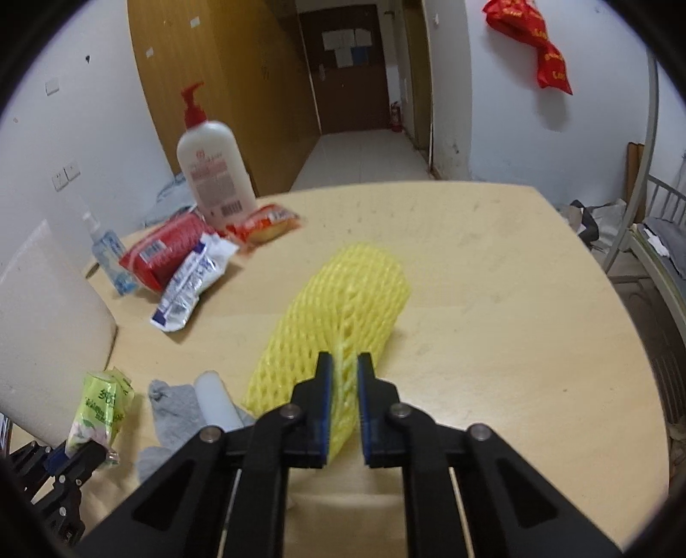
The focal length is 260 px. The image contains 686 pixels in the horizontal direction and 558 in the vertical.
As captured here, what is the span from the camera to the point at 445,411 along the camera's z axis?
13.9 cm

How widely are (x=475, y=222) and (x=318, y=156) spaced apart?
2.857m

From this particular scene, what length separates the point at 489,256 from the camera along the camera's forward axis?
22.2 centimetres

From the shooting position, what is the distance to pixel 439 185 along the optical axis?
32.6 cm

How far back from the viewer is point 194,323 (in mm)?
218

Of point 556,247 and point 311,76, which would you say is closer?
point 556,247

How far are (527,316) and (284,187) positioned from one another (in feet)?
7.028

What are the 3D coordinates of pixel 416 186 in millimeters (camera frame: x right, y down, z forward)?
(99, -143, 329)

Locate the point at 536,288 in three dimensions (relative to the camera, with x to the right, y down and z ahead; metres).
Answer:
(0.170, -0.003, 0.188)

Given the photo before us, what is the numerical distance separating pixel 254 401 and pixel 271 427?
2.20 inches

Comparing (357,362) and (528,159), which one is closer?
(357,362)

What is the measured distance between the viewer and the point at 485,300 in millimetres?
189

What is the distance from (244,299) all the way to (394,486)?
19.3 cm

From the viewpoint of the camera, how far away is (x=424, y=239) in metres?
0.250

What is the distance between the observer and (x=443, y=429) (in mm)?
73

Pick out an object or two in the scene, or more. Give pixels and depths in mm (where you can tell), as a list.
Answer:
- round wooden table (492,301): 187 mm
- yellow foam net (356,292)
- small clear bottle (109,257)

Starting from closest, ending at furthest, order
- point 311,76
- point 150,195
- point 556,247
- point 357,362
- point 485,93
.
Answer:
point 357,362
point 556,247
point 485,93
point 150,195
point 311,76

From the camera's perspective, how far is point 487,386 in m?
0.143
